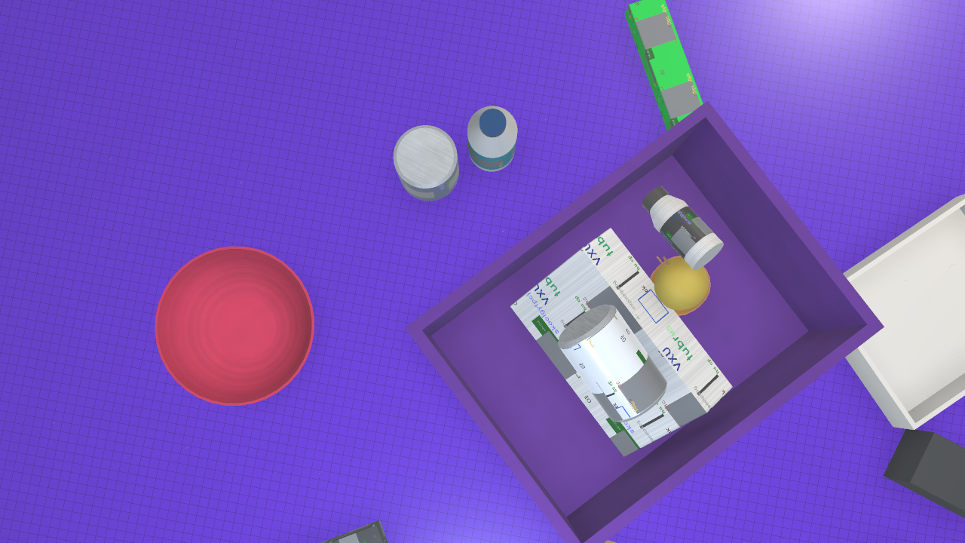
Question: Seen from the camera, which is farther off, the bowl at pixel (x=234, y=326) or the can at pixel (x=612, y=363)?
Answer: The bowl is further away.

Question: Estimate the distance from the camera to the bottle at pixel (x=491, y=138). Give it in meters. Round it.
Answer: Depth: 1.3 m.

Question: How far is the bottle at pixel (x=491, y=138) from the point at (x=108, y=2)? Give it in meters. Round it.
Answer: That's roughly 0.5 m.

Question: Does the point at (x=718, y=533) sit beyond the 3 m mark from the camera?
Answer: no

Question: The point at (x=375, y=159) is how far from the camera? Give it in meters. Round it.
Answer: The depth is 1.4 m.

